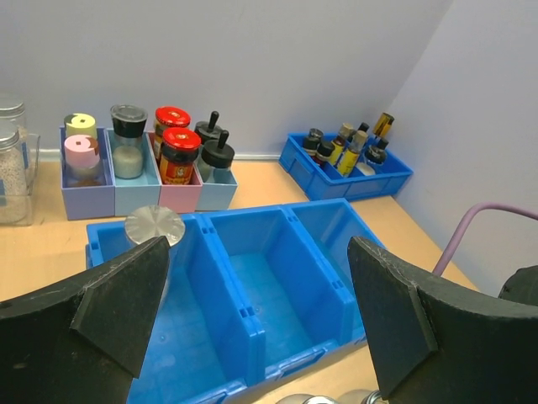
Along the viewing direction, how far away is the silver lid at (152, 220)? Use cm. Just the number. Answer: 38.3
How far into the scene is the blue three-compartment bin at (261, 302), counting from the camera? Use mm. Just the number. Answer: 537
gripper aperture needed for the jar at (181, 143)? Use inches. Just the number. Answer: 2.2
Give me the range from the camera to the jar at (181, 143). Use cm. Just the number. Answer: 55.1
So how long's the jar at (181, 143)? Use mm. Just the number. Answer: 98
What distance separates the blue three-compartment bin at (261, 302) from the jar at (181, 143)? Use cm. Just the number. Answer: 29.4
